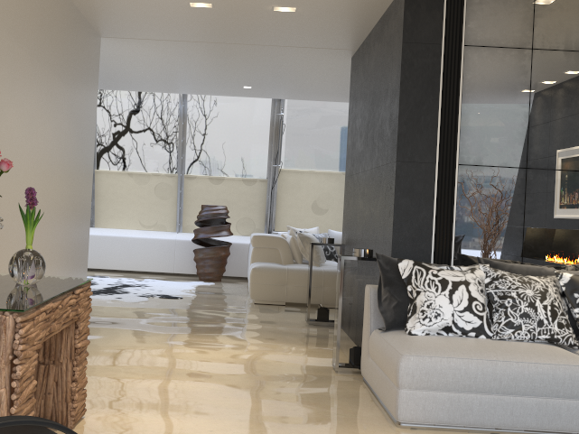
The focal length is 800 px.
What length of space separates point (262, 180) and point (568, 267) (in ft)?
26.6

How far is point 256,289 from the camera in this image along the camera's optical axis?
10.1m

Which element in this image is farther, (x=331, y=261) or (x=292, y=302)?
(x=292, y=302)

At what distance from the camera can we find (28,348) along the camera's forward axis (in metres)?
3.02

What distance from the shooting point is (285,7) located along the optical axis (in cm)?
674

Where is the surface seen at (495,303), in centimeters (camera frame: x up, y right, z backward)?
(-55, 130, -523)

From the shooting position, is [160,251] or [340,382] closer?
[340,382]

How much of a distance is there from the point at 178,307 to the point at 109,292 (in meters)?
1.39

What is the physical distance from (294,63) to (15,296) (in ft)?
21.1

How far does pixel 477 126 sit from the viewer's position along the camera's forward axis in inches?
236

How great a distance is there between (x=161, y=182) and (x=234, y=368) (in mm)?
8086

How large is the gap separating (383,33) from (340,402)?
3.23 meters

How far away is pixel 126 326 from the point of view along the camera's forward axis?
299 inches

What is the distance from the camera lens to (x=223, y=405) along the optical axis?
479 centimetres

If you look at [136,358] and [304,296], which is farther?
[304,296]

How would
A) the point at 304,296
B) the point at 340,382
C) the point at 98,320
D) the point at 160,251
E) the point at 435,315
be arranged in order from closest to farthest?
the point at 435,315
the point at 340,382
the point at 98,320
the point at 304,296
the point at 160,251

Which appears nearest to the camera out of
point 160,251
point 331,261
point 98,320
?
point 98,320

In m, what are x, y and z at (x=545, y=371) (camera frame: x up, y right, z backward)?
(-0.85, 1.41, -4.60)

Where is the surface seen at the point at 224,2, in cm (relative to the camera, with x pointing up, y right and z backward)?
(180, -54, -663)

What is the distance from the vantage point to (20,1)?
522 cm

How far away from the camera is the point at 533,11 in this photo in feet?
19.7

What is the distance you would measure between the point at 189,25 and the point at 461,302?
3933mm

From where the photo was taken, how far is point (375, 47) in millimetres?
7178
